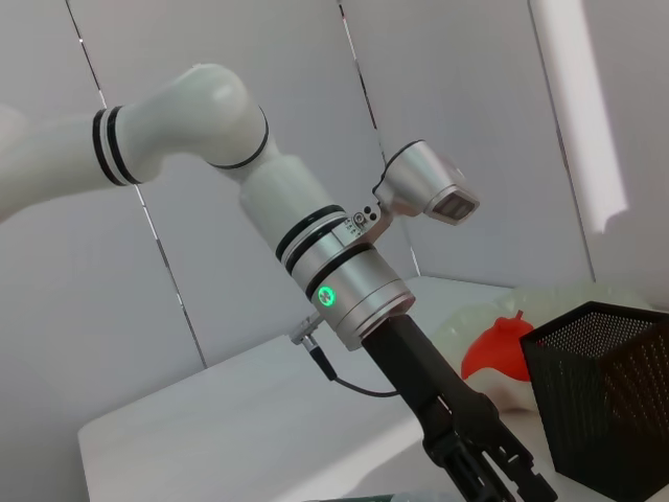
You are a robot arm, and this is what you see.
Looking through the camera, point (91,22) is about 0.904 metres away.
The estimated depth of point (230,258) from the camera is 1.008 metres.
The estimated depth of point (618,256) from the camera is 0.725 metres.
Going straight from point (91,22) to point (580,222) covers 0.716 metres.
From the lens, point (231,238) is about 1.006 metres away.
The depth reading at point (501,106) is 0.806 metres.
